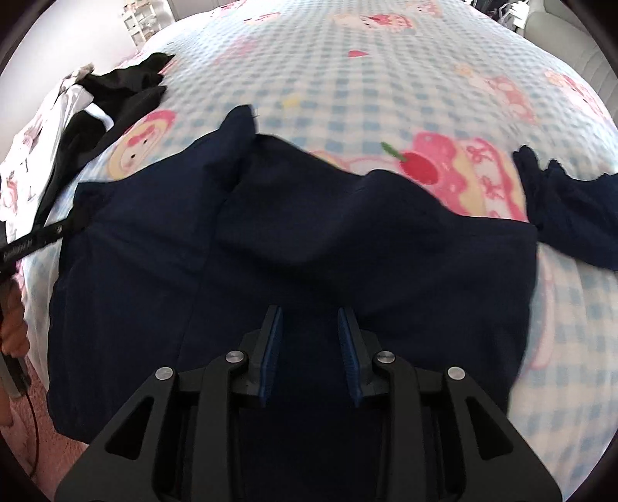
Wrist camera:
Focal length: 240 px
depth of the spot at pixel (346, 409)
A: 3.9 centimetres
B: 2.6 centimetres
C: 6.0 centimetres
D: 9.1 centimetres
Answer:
D
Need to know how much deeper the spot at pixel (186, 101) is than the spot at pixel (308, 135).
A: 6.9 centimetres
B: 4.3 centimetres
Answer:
A
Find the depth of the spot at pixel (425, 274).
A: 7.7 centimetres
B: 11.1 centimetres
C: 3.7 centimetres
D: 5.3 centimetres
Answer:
B
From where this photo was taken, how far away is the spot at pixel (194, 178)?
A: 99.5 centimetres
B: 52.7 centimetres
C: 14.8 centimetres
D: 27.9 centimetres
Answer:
C
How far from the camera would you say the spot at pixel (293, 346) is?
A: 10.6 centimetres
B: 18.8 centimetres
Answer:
A
